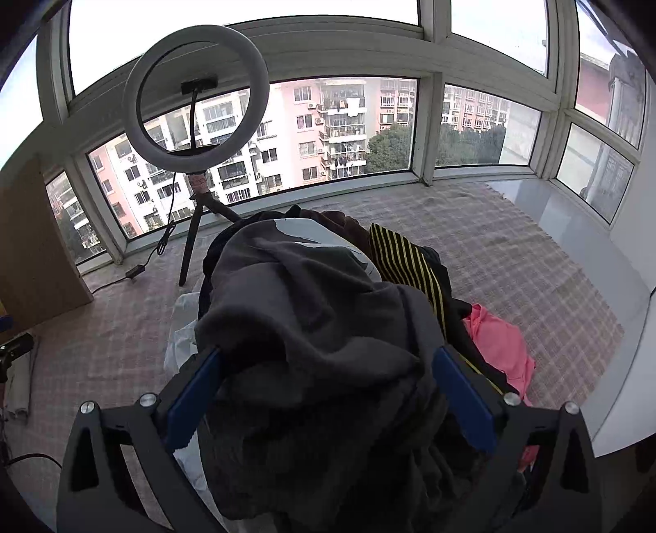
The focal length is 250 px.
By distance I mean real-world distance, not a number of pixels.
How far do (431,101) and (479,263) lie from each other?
404mm

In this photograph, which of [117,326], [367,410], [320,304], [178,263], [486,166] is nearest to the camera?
[367,410]

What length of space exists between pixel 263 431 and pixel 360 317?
81mm

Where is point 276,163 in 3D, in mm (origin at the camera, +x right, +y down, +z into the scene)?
(-125, -257, 540)

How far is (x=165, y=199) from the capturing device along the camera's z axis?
0.492 meters

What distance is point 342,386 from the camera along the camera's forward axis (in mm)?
98

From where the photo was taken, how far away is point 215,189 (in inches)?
20.80

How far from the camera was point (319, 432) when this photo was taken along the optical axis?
9.8 centimetres

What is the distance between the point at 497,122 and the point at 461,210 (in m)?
0.427

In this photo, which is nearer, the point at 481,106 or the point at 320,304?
the point at 320,304

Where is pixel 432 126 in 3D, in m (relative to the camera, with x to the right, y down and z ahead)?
(0.257, -0.368, 0.518)

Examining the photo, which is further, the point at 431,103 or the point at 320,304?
the point at 431,103

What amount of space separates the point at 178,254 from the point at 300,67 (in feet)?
1.529

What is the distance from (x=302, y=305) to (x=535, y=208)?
2.686ft

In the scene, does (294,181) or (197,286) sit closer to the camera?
(197,286)

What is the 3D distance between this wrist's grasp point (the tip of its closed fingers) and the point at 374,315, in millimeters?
29

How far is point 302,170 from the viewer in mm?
573

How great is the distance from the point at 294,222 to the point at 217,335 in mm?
143

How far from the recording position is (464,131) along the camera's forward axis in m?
0.597

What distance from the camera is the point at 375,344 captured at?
0.382ft

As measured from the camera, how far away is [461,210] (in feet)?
1.796

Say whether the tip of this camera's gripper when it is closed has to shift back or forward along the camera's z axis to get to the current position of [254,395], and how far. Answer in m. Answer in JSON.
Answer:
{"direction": "back", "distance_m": 0.029}

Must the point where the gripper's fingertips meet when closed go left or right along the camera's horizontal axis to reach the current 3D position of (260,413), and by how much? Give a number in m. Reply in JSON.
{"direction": "left", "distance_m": 0.034}

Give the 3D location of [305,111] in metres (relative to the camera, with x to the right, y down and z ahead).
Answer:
(-0.054, -0.355, 0.467)

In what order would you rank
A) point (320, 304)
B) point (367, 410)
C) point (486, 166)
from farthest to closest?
point (486, 166), point (320, 304), point (367, 410)

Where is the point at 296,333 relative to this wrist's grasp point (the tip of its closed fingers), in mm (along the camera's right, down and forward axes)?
(-16, -10, -21)

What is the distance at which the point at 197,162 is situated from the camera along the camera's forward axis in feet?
1.051
